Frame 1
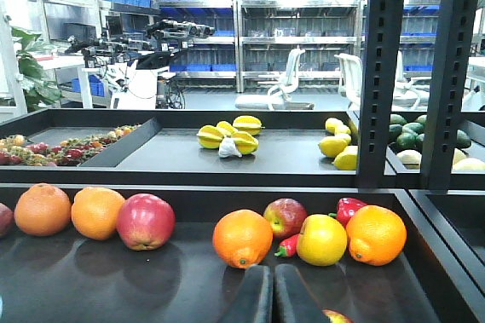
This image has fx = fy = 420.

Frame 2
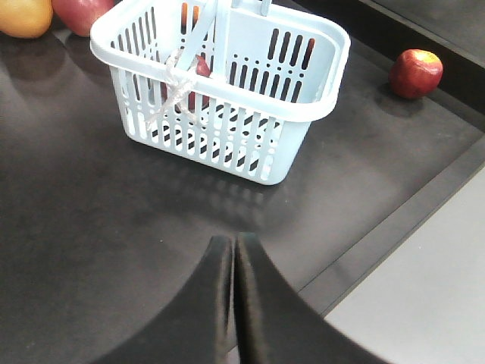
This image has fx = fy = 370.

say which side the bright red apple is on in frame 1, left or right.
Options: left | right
left
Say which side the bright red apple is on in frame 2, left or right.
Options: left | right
right
